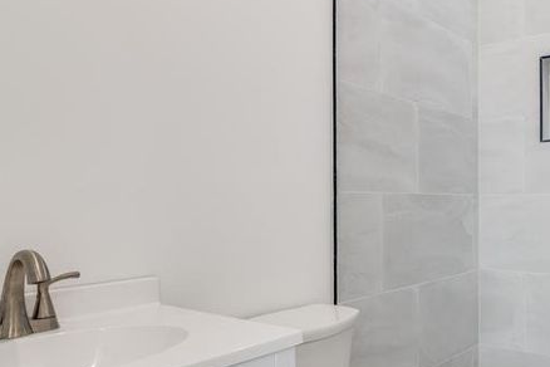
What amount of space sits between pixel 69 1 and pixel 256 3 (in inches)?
20.6

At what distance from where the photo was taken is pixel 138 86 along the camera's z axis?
1.35 m

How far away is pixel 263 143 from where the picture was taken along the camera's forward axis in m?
1.59

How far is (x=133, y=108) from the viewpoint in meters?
1.34

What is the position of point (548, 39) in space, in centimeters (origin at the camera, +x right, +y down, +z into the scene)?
(120, -64, 220)

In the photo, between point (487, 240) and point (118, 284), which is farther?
point (487, 240)

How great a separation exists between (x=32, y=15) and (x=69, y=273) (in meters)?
0.52

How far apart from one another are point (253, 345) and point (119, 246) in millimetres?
503

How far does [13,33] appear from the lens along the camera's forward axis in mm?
1180

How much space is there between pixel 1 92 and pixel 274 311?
0.87 m

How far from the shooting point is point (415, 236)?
204cm

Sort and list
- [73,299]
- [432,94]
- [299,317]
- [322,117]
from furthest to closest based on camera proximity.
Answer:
1. [432,94]
2. [322,117]
3. [299,317]
4. [73,299]

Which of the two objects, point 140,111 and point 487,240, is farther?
point 487,240

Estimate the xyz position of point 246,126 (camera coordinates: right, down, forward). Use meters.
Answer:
(-0.07, -0.16, 1.55)

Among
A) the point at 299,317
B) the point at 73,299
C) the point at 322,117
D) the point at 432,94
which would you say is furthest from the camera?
the point at 432,94

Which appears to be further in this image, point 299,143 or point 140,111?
point 299,143

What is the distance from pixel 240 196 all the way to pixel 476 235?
136 centimetres

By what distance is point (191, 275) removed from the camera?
4.65 ft

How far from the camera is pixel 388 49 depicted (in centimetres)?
197

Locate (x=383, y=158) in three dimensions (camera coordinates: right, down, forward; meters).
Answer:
(0.40, -0.09, 1.93)

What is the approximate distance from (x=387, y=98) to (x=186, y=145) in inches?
33.5

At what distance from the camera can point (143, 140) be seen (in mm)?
1347

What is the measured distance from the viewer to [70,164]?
48.8 inches
